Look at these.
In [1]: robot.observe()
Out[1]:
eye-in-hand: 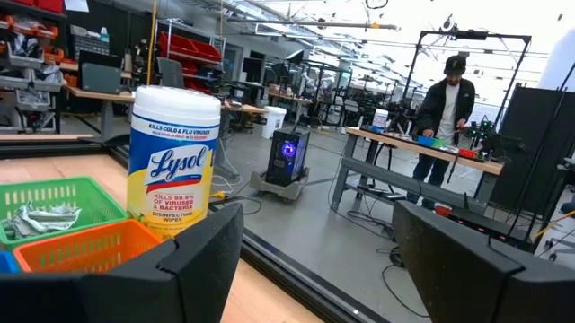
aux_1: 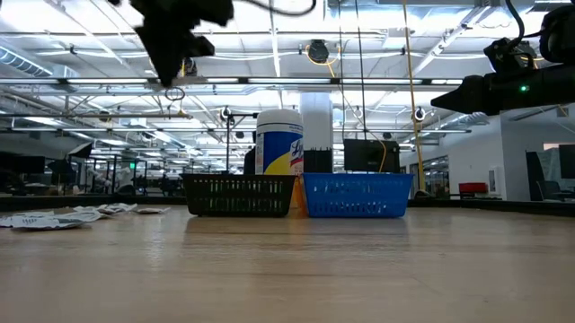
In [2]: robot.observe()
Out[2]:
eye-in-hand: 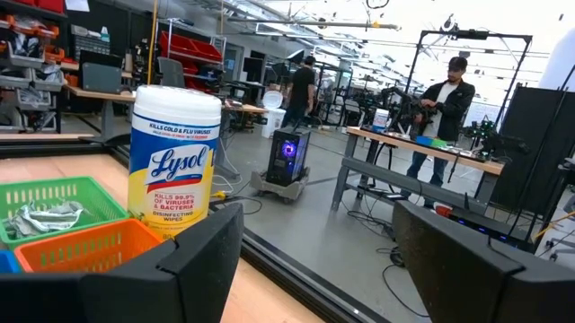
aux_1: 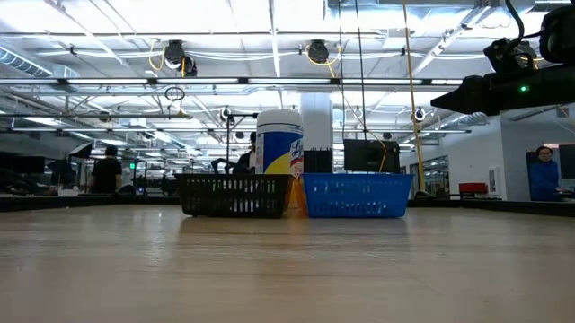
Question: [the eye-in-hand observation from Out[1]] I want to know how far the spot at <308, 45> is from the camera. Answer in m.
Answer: 5.14 m

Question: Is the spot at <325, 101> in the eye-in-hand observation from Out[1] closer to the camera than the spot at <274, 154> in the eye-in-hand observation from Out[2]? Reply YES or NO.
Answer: NO

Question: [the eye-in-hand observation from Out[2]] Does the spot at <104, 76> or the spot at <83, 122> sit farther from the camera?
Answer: The spot at <83, 122>

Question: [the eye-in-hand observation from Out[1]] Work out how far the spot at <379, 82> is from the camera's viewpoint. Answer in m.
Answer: 4.71 m

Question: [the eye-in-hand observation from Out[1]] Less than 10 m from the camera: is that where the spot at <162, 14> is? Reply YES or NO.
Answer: YES

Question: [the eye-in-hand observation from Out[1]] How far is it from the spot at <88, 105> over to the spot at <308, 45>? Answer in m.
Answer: 3.50 m

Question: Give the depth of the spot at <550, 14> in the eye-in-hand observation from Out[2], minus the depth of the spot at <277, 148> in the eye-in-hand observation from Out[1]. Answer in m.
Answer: 0.69 m

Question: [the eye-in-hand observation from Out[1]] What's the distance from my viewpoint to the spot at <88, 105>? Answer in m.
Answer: 3.50 m

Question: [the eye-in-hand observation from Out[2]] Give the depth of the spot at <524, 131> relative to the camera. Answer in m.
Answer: 2.34 m

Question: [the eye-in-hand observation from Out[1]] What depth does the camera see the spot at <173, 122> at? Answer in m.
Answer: 0.32 m

